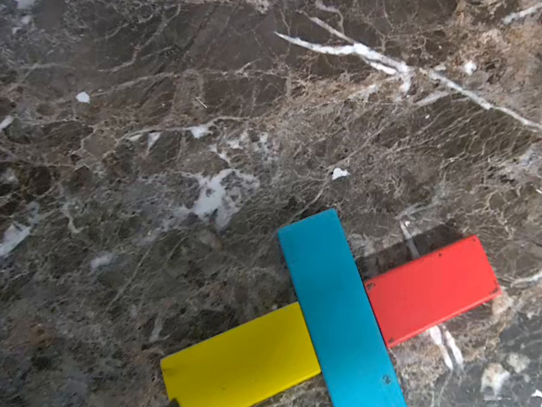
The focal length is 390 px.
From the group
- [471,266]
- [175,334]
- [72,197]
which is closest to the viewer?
[471,266]

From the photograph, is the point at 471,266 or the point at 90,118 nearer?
the point at 471,266

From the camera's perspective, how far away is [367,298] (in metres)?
0.17

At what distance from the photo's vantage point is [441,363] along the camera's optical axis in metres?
0.17

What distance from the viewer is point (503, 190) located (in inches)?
7.47

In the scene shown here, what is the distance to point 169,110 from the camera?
0.22 m

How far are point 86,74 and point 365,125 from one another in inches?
5.81

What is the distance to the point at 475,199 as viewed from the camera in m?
0.19

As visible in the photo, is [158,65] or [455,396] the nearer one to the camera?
[455,396]

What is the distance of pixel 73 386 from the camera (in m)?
0.19

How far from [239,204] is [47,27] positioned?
139 mm

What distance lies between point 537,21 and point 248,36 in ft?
0.58

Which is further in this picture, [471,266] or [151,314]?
[151,314]

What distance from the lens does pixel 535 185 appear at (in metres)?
0.19

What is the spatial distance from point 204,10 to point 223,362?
177 millimetres

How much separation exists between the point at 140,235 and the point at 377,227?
0.375ft

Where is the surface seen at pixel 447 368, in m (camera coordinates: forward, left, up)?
(0.172, -0.083, -0.074)

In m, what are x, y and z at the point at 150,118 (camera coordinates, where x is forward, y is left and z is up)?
(0.223, 0.059, 0.041)

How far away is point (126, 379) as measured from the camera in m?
0.19

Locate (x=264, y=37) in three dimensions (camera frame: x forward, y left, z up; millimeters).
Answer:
(229, 2, 88)

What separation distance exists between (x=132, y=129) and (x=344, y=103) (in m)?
0.11

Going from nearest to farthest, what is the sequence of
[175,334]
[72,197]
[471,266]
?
[471,266] → [175,334] → [72,197]

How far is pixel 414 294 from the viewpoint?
0.555ft
